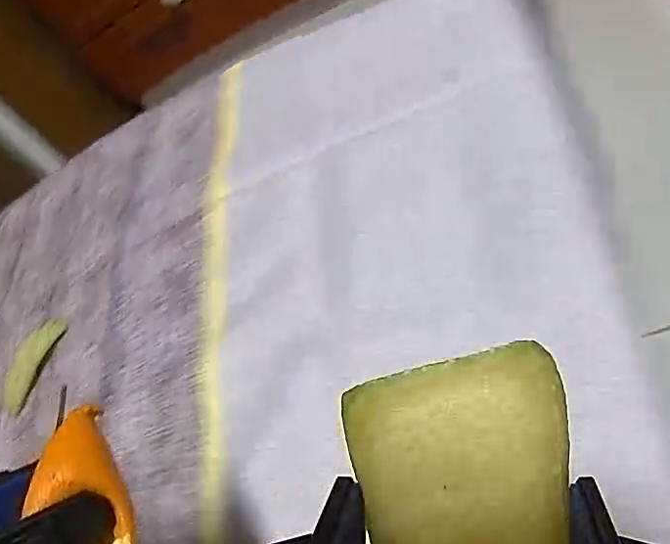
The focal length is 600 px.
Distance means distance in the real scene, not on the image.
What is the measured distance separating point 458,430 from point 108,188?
436mm

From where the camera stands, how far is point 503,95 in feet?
1.053

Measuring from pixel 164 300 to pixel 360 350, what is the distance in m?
0.151

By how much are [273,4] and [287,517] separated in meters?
1.354

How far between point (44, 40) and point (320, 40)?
1176 mm

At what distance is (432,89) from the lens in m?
0.350

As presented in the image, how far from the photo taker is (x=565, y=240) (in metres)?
0.257

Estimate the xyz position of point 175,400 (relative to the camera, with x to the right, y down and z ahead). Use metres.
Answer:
(-0.091, 0.069, 0.324)

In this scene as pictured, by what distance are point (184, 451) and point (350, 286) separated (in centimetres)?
12.4

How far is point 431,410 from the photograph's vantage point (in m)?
0.114

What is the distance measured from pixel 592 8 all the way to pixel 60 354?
3.610 ft

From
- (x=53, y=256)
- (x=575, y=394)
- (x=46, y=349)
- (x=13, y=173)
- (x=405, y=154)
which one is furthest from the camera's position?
(x=13, y=173)

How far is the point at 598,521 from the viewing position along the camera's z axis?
0.088 meters

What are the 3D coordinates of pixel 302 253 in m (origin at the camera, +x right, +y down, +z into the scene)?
(-0.018, -0.010, 0.330)

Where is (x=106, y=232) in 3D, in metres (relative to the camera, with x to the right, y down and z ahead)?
(-0.179, -0.034, 0.444)

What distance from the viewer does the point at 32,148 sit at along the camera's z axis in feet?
3.719

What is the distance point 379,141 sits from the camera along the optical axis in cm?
34.7

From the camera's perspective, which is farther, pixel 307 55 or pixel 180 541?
pixel 307 55

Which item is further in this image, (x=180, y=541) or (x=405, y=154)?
(x=405, y=154)

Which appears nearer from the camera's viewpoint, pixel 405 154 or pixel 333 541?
pixel 333 541

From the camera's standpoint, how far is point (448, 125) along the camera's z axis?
32.8cm

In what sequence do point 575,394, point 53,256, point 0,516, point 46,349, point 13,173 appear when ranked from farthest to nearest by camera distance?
point 13,173 > point 53,256 > point 46,349 > point 575,394 > point 0,516

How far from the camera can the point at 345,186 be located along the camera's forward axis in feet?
1.113
